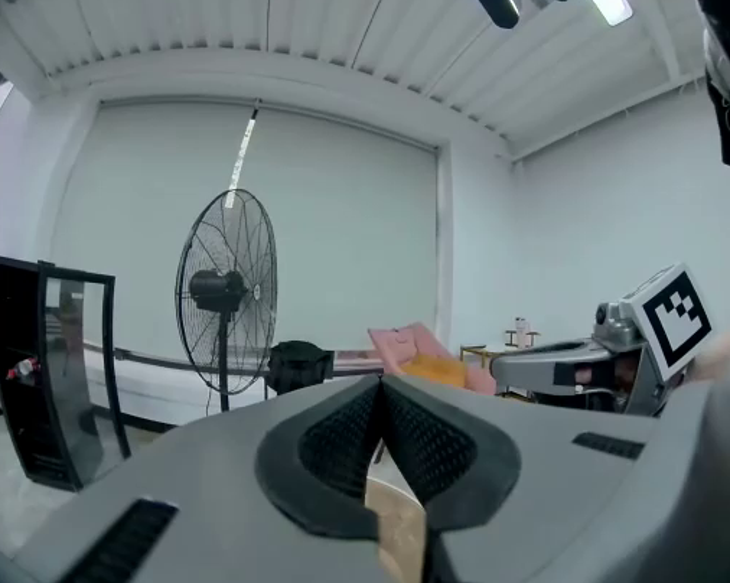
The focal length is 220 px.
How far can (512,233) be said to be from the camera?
1.93 metres

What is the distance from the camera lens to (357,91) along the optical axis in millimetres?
1336

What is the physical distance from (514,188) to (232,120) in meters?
2.85

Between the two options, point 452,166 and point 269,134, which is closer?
point 269,134

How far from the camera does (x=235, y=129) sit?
1.32 m

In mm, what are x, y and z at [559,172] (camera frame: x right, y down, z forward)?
(1912, -1138, 1483)

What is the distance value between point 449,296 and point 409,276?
37.5 cm

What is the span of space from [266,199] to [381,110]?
3.949 ft

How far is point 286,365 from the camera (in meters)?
1.32

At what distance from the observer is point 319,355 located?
1.42 metres

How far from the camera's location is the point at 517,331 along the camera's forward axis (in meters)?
1.64

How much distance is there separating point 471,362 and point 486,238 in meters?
1.13

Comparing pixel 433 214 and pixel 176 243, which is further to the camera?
pixel 433 214

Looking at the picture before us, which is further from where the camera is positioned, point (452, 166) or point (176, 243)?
point (452, 166)

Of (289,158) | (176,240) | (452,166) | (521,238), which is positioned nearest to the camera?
(176,240)

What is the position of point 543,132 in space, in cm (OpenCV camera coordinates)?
(183.3, -161.3, 147.1)

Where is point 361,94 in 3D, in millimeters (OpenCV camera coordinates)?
(-53, -1582, 1350)

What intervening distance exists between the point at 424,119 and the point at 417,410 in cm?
219.7

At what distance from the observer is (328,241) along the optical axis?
5.193 feet

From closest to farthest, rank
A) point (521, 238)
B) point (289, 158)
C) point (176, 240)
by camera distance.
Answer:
point (176, 240), point (289, 158), point (521, 238)

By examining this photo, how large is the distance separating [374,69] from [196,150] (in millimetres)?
1584

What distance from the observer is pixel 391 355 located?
1.19 metres

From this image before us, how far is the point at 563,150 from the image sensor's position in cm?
139.0
